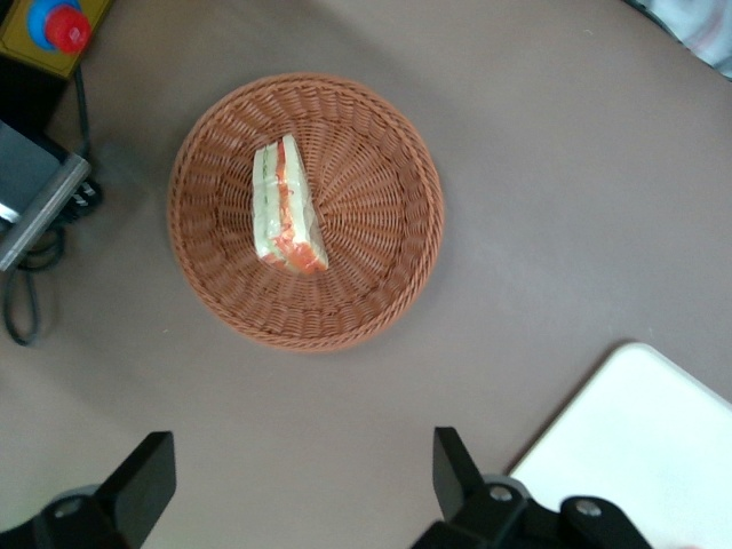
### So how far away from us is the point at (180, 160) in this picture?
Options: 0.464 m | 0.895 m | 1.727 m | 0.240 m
0.464 m

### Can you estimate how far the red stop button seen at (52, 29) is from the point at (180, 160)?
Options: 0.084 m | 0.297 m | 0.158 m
0.158 m

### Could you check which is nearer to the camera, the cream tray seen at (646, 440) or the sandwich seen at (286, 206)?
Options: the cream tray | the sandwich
the sandwich

